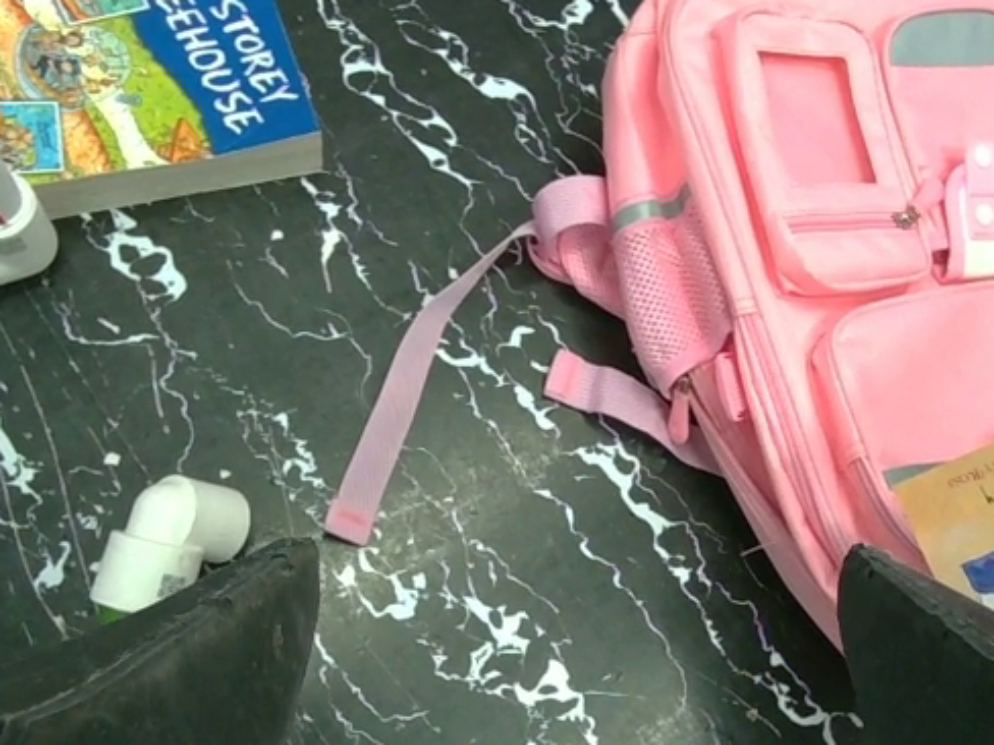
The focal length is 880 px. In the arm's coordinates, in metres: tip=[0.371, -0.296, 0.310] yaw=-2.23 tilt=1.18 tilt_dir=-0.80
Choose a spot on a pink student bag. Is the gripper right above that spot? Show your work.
Pink student bag: at (860, 233)
Spot straight below the gripper: (393, 654)
Offset right in the picture: about 0.214 m
Offset up in the picture: about 0.211 m
Picture right, in the arm's axes = (cos(yaw), sin(yaw)) = (cos(-2.23), sin(-2.23)) = (-0.612, -0.790)
Picture up, in the arm's axes = (-sin(yaw), cos(yaw)) = (0.790, -0.612)
Move = offset right * picture right + offset up * picture up = 0.214 * (-0.612, -0.790) + 0.211 * (0.790, -0.612) = (0.036, -0.298) m
Goal = tip + move = (0.371, -0.296) + (0.036, -0.298) = (0.407, -0.594) m
Length of the move = sqrt(0.036^2 + (-0.298)^2) = 0.300 m
Lined up (within 0.02 m)? 0.300 >= 0.02, so no
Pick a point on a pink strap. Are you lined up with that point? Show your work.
Pink strap: at (367, 475)
Spot straight below the gripper: (393, 654)
Offset right in the picture: about -0.019 m
Offset up in the picture: about 0.084 m
Picture right, in the arm's axes = (cos(yaw), sin(yaw)) = (cos(-2.23), sin(-2.23)) = (-0.612, -0.790)
Picture up, in the arm's axes = (-sin(yaw), cos(yaw)) = (0.790, -0.612)
Move = offset right * picture right + offset up * picture up = -0.019 * (-0.612, -0.790) + 0.084 * (0.790, -0.612) = (0.078, -0.036) m
Goal = tip + move = (0.371, -0.296) + (0.078, -0.036) = (0.449, -0.332) m
Length of the move = sqrt(0.078^2 + (-0.036)^2) = 0.086 m
Lined up (within 0.02 m)? 0.086 >= 0.02, so no
